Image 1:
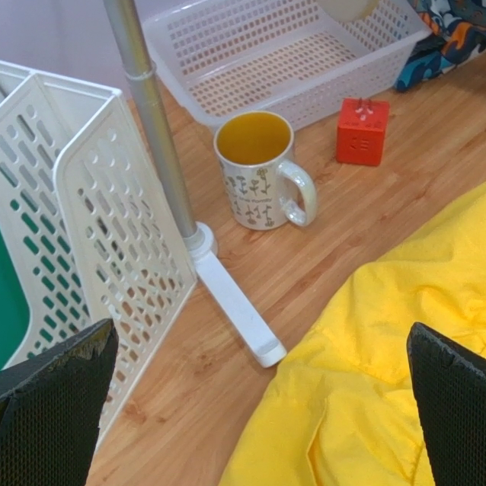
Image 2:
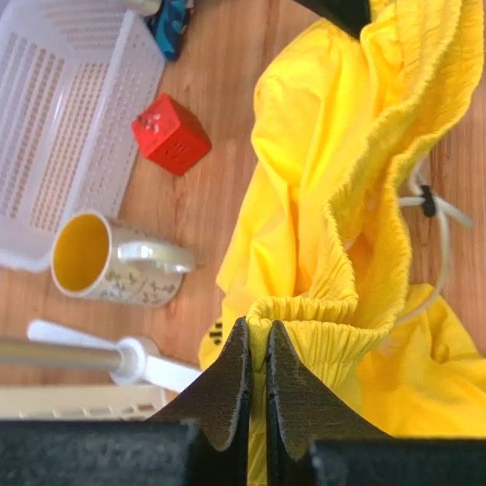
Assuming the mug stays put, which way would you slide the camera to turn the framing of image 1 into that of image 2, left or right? Right.
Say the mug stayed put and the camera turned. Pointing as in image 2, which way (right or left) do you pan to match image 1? Left.
